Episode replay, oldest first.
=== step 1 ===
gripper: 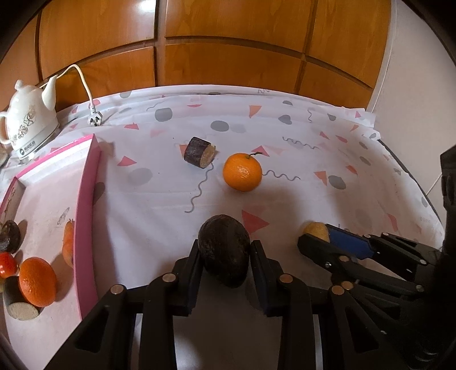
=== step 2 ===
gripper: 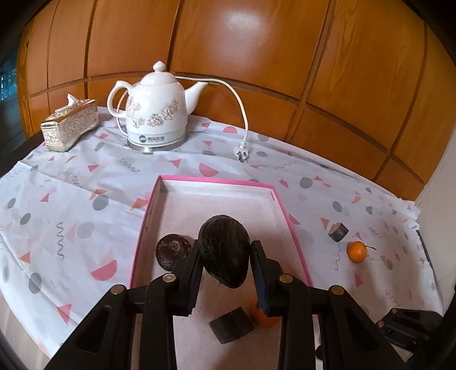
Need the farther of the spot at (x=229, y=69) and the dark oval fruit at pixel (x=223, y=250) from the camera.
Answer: The spot at (x=229, y=69)
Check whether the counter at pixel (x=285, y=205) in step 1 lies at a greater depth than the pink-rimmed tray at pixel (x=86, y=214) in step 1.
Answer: Yes
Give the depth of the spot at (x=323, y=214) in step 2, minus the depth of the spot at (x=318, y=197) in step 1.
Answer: 13.4 centimetres
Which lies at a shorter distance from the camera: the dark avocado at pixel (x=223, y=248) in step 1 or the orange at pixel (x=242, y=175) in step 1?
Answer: The dark avocado
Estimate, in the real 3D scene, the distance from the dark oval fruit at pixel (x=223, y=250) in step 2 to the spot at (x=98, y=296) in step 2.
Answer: Approximately 16.5 centimetres
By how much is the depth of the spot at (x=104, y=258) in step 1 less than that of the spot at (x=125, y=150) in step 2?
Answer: 22.6 centimetres
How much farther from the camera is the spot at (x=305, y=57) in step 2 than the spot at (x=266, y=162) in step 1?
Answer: 7.9 centimetres
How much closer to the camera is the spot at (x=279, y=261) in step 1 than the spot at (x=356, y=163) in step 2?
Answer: 33.0 centimetres
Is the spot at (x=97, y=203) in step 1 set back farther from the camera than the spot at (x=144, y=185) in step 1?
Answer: No
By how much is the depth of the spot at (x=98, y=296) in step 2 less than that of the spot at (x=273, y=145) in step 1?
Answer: 12.9 centimetres
